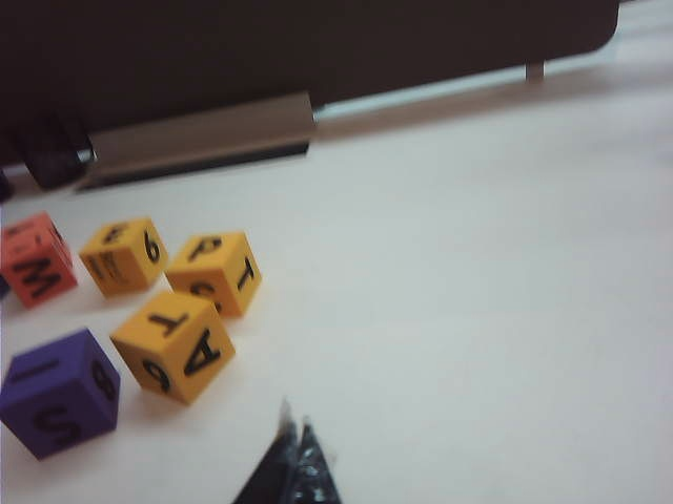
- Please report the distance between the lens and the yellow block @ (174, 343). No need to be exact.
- Maybe 30 cm.
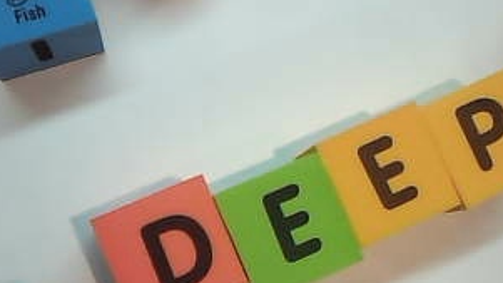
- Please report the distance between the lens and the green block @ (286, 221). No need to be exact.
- Maybe 32 cm.
